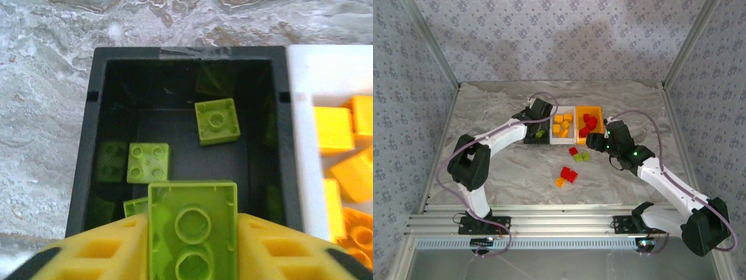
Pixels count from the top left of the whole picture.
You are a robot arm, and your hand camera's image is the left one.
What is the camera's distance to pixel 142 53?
5.54 inches

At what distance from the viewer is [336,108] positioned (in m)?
0.173

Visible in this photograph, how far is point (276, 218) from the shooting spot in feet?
0.414

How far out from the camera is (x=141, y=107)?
0.208m

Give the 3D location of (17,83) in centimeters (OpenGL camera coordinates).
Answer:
(-17.5, 5.8, -23.0)

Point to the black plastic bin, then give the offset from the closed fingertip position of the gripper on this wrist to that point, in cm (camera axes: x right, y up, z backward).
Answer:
(99, 145), offset (-5.4, 3.2, -4.0)

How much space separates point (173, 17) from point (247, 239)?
23.9cm

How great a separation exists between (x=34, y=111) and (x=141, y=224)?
0.670 feet

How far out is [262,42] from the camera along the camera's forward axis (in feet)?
0.754

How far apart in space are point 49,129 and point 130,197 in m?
0.105

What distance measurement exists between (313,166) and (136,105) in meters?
0.145

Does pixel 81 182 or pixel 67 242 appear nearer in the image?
pixel 67 242

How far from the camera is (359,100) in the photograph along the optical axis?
173 millimetres

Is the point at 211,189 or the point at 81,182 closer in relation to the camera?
the point at 211,189

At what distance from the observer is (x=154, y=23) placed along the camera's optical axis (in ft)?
0.792

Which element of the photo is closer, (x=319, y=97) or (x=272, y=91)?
(x=272, y=91)

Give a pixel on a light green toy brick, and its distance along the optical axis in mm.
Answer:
(191, 216), 85 mm

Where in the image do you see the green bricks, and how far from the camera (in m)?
(216, 120), 0.187 m

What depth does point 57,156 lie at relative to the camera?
208 mm

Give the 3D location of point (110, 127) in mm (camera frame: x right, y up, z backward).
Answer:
(-51, 8, -149)
